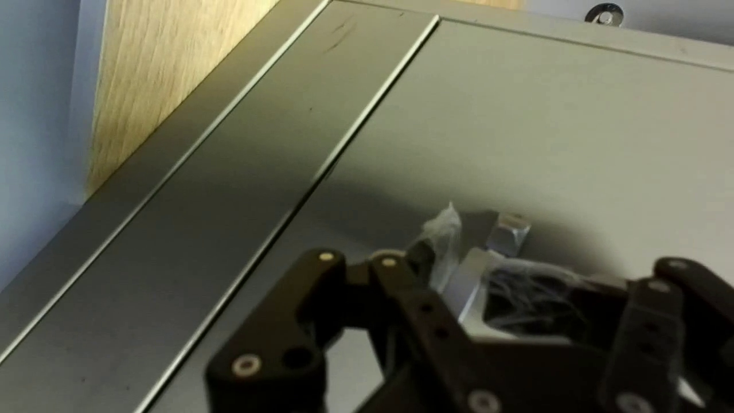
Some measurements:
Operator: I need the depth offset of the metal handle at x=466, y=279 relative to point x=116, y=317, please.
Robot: About -6.2 cm.
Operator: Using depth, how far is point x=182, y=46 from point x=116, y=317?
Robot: Just about 15.7 cm.
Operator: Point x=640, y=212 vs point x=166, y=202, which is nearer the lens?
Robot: Looks like point x=640, y=212.
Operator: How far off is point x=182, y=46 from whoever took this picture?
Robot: Roughly 25.1 cm.
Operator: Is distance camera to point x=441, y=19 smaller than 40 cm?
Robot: yes
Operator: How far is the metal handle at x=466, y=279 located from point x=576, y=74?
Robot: Approximately 13.0 cm.
